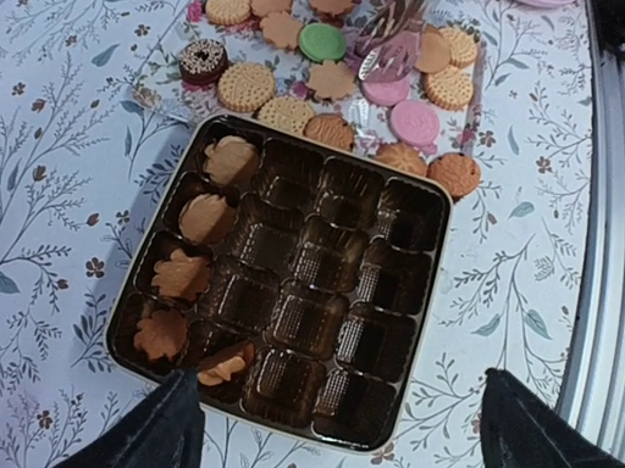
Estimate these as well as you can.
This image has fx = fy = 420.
whats the distance gripper tips -> the green cookie
Give it in meters. Reply in plain English.
It measures 0.320 m.

